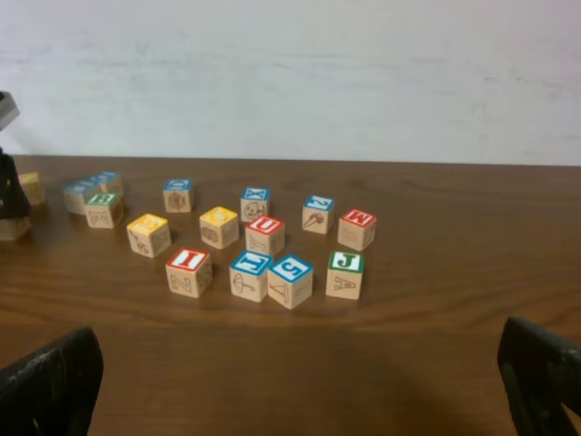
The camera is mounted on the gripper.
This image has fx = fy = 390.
Question: Which way would a fan aimed from the yellow-topped cube at (x=218, y=222) at the green block at (x=345, y=260) push the air, left or right as seen by the camera?
Answer: Right

Question: Which direction, left or right, should a viewer glance to move from the green block at (x=345, y=260) over to the yellow-topped cube at (x=218, y=222) in this picture?
Answer: Left

